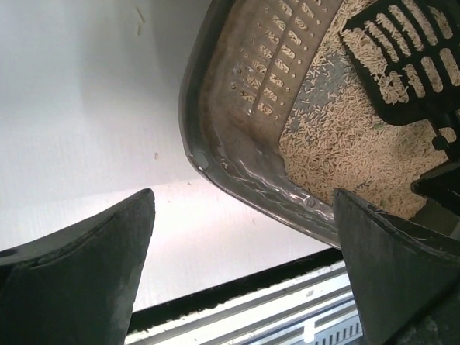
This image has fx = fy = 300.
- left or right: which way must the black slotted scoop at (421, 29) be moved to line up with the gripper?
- Left
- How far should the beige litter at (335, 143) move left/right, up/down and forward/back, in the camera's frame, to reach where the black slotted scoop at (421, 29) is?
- Right 62 mm, up 98 mm, back 51 mm
